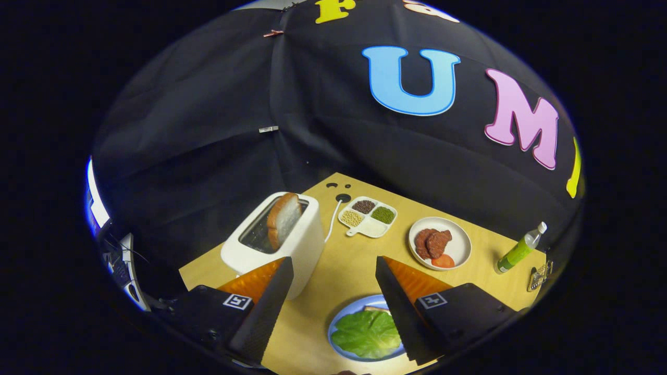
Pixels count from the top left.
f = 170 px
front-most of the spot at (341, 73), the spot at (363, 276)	the spot at (363, 276)
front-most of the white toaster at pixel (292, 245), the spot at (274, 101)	the white toaster at pixel (292, 245)
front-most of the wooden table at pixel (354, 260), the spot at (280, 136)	the wooden table at pixel (354, 260)
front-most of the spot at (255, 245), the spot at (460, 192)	the spot at (255, 245)
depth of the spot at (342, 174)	0.81 m
